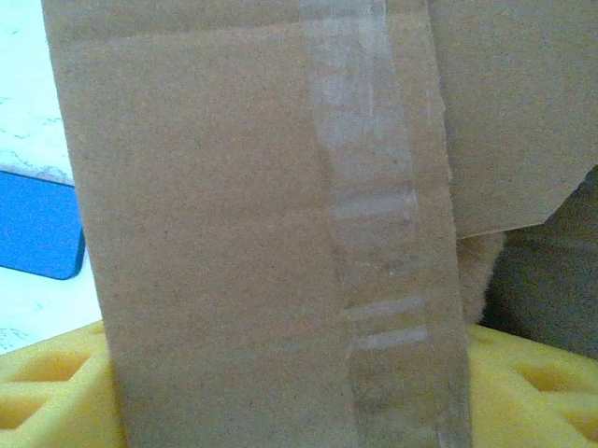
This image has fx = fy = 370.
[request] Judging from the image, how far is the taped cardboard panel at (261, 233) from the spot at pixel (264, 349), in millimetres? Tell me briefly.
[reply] Approximately 20mm.
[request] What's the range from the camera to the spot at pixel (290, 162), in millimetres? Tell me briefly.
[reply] Roughly 62mm from the viewpoint.
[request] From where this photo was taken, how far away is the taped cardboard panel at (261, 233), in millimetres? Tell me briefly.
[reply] Maybe 62mm.
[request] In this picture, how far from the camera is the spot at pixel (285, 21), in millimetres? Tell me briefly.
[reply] It's 60mm away.
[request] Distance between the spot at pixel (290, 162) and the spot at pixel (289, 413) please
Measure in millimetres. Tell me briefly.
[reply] It comes to 45mm.
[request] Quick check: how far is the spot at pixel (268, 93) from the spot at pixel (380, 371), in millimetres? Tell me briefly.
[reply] roughly 53mm
